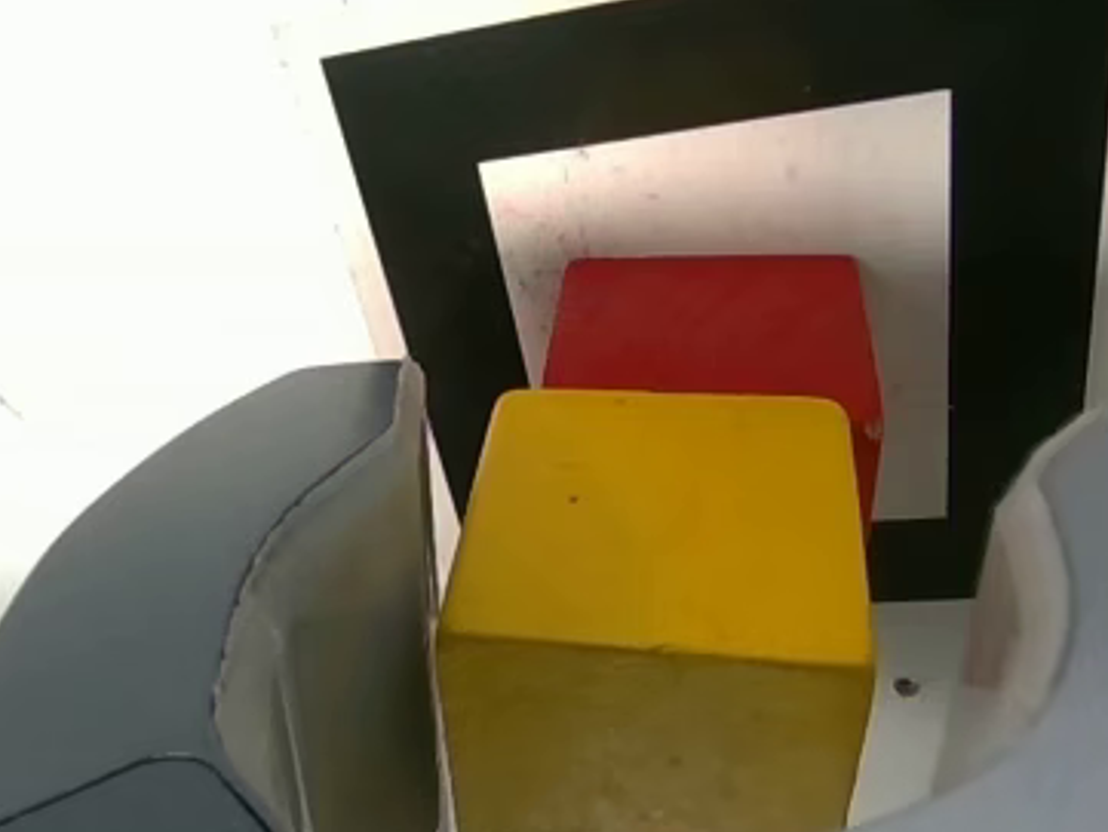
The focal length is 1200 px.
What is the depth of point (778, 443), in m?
0.128
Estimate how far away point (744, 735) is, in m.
0.112
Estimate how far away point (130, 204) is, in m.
0.185
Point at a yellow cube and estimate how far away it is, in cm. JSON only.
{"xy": [652, 633], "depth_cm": 11.0}
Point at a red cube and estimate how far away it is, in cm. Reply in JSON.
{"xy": [695, 326], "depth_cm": 15.5}
